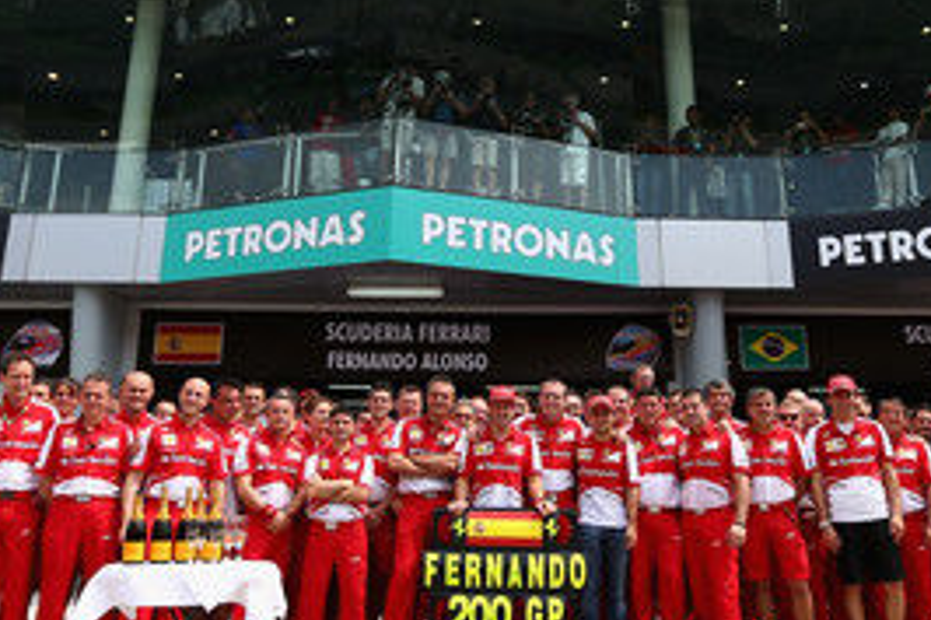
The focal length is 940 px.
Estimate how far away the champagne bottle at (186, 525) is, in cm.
422.3
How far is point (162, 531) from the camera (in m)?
4.270
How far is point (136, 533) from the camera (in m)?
4.195
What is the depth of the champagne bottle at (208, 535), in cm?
430.5
